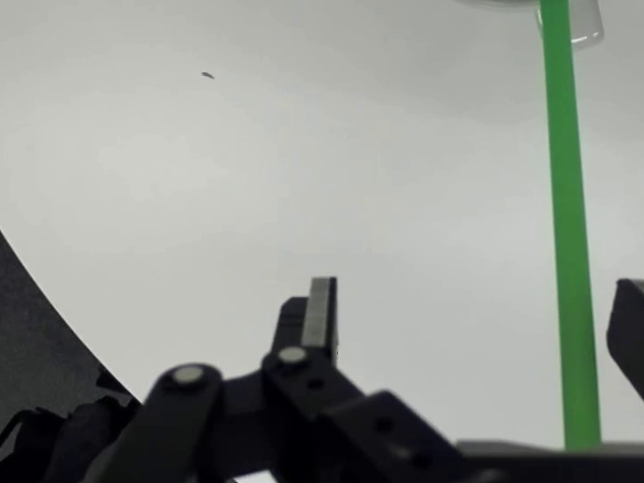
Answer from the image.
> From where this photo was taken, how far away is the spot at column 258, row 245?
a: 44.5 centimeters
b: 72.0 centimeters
a
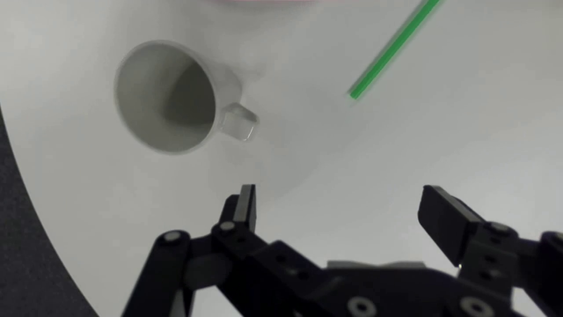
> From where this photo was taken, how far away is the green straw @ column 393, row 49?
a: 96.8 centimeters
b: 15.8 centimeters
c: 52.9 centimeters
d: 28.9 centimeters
d
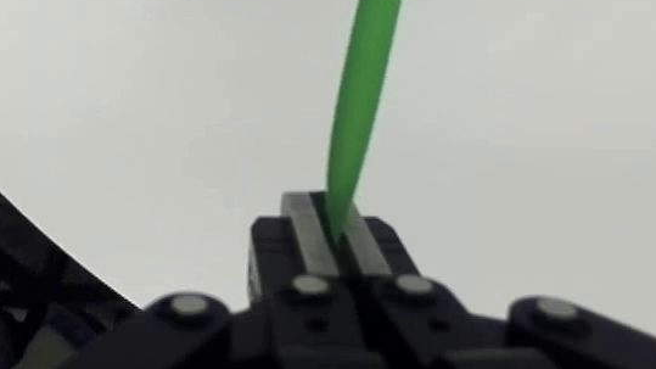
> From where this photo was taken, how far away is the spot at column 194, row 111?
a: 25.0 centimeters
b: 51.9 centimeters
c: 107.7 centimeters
b
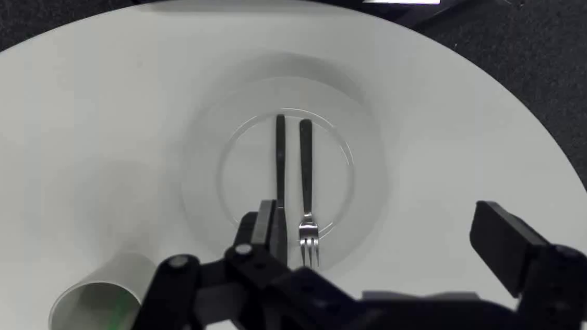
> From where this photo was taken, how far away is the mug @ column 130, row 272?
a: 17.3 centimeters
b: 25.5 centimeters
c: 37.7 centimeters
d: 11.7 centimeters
c
